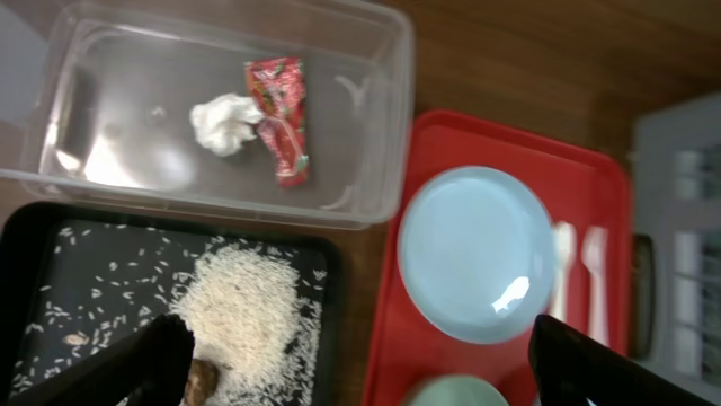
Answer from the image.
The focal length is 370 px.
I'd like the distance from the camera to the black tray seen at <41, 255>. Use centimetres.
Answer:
30.9 cm
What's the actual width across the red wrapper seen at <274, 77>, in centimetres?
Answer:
4.4 cm
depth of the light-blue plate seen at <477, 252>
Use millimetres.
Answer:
400 mm
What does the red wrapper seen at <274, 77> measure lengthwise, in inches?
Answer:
5.1 in
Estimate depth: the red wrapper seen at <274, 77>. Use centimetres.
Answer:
36.5 cm
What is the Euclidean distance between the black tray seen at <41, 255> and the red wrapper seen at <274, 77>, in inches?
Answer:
10.2 in
